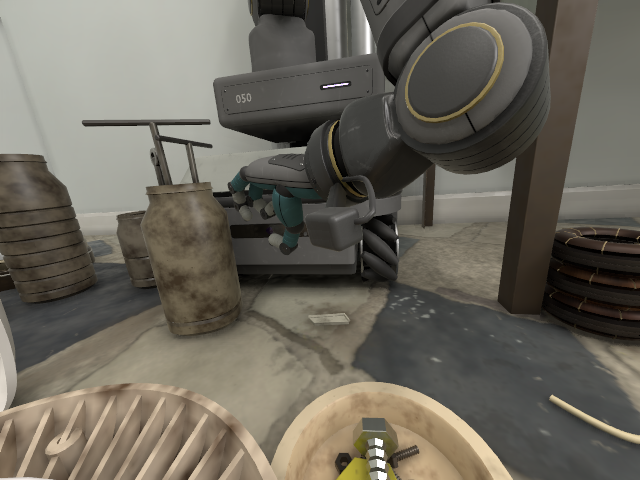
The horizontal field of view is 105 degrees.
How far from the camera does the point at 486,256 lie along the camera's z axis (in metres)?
0.533

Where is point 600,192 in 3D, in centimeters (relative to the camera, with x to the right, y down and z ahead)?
(86.2, -14.6, 75.2)

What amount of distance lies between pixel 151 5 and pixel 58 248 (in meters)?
0.903

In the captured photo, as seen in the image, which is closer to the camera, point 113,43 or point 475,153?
point 475,153

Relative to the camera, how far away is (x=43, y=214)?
0.441 meters

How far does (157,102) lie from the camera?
92.4 cm

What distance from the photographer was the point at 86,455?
0.140 meters

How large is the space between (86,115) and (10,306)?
893 mm

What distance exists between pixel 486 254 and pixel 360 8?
60.0 cm

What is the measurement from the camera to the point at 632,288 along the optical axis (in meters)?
0.250

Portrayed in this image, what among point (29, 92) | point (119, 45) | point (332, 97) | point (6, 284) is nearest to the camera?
point (332, 97)

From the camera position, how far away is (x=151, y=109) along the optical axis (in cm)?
93.5

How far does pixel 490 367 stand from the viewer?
0.809ft

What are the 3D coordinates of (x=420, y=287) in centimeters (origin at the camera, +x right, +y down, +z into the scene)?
(17.2, 8.1, 41.9)

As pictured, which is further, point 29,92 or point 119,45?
point 29,92

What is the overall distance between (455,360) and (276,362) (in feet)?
0.632

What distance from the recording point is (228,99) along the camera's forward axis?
0.419 metres

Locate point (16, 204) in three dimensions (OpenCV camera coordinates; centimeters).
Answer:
(-51.7, -6.1, 41.7)

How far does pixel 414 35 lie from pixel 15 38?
1.628 m

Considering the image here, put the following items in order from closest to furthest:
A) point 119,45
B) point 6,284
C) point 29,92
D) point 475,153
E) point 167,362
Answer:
1. point 475,153
2. point 167,362
3. point 6,284
4. point 119,45
5. point 29,92

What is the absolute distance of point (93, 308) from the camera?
43.1cm

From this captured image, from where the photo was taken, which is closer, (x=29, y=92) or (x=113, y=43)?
(x=113, y=43)

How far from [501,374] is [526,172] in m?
0.227
